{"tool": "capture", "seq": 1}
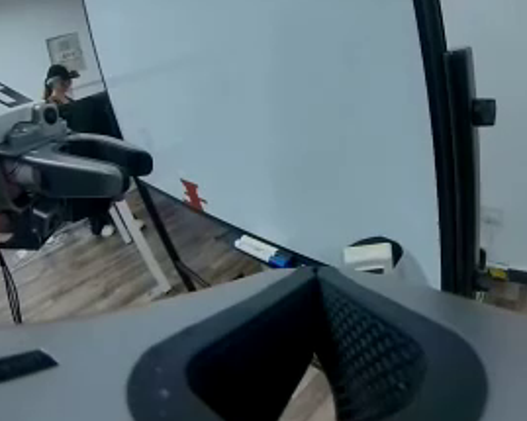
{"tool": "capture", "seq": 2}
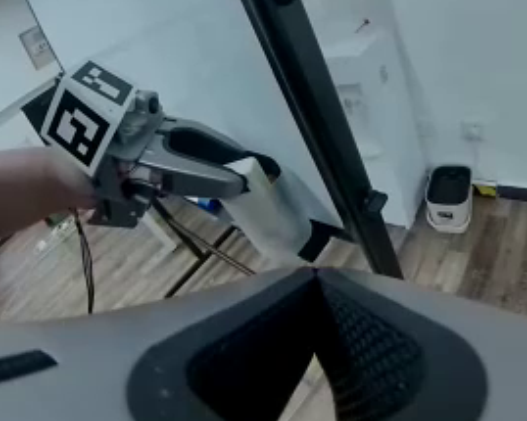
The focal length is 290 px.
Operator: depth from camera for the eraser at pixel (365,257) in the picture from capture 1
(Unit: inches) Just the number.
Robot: 13.1
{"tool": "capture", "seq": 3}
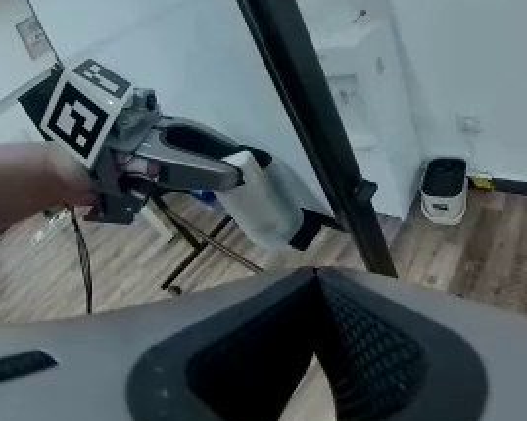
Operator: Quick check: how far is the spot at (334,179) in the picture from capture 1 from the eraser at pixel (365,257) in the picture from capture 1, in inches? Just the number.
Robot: 4.3
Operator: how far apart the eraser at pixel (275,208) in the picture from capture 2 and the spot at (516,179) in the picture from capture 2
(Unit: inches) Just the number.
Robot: 48.1
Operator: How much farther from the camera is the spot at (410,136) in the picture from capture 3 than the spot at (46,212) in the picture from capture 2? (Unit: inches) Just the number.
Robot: 33.1
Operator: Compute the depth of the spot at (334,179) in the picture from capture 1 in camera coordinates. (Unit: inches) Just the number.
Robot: 14.9
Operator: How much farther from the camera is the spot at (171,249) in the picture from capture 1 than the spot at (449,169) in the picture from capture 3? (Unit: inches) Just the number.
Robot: 13.1
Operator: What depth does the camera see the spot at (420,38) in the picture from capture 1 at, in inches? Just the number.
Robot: 7.9
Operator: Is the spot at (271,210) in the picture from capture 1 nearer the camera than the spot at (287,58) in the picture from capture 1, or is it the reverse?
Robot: spot at (287,58) in the picture from capture 1
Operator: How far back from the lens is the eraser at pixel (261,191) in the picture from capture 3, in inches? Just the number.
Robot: 12.6
